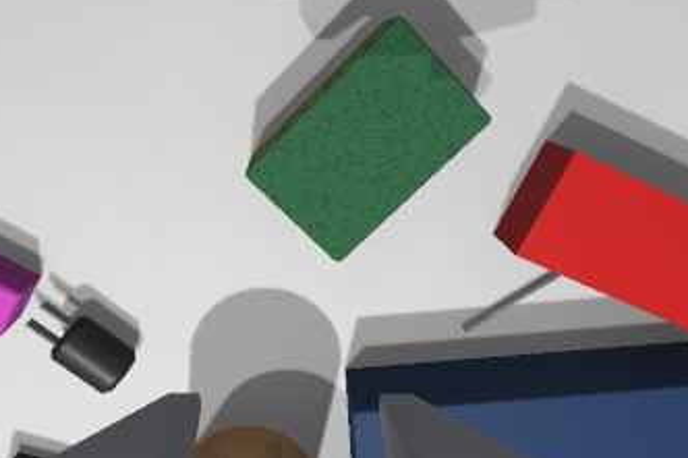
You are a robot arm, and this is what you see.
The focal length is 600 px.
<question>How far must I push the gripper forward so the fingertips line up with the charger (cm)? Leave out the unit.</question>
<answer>14.7</answer>
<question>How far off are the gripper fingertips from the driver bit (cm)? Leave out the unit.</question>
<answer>20.9</answer>
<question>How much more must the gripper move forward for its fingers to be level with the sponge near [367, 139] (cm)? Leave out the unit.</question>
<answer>13.8</answer>
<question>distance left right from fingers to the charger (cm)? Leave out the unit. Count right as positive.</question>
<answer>-10.0</answer>
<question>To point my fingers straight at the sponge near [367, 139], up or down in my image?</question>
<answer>up</answer>
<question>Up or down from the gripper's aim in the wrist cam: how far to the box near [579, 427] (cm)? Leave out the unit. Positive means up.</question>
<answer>-10.2</answer>
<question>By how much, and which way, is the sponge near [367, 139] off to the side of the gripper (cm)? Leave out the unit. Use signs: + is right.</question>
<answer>3.2</answer>
